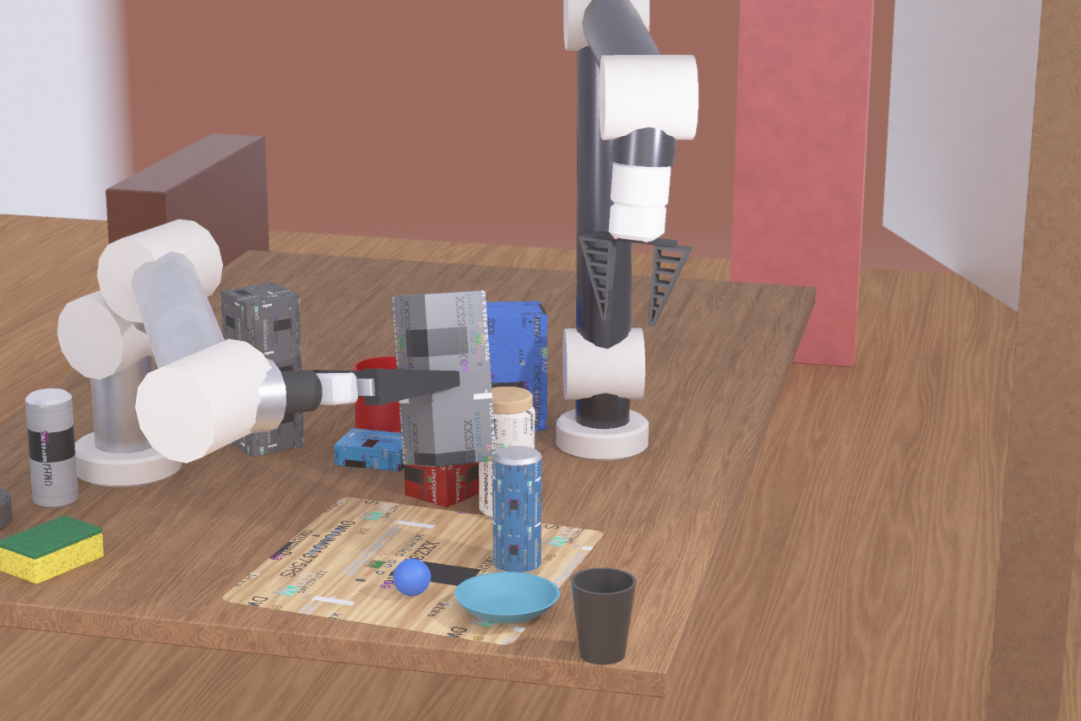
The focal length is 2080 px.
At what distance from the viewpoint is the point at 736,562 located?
445.0 cm

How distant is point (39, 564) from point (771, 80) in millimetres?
3644

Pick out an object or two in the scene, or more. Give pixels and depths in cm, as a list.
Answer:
- box (446, 347): 228.4 cm
- sponge (51, 549): 224.9 cm

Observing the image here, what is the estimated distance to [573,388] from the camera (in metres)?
2.597

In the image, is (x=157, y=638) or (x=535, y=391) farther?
(x=535, y=391)

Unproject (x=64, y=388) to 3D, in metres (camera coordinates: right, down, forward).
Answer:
(-0.656, 0.039, 2.876)

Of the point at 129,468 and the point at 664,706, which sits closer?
the point at 129,468

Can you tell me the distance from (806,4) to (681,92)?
3.402 metres

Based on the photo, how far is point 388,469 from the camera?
2.577 meters

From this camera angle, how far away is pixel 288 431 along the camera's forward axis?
2.640 m

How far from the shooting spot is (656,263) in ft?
7.394

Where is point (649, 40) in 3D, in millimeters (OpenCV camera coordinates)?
(122, -358, 2328)

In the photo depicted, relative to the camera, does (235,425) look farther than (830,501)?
No

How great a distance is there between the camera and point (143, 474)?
2.518 meters

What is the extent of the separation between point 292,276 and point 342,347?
407 mm

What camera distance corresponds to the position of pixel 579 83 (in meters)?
2.537

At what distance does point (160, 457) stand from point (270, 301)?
23.3cm

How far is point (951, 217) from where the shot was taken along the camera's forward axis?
263.95 inches
